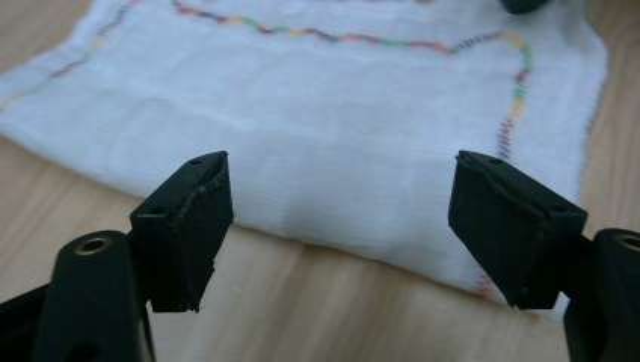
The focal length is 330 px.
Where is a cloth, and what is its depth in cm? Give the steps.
Pixel: (343, 92)
Opposite edges: (16, 141), (583, 151)
Apparent span = √((583 − 16)² + (151 − 141)²) = 567 px
Real span ≈ 26.3 cm
Distance = focal length × real span ÷ apparent span = 330 × 26.3 ÷ 567 = 15.3 cm
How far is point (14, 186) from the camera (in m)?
0.157
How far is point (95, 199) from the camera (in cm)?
15.1
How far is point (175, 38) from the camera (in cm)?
19.1
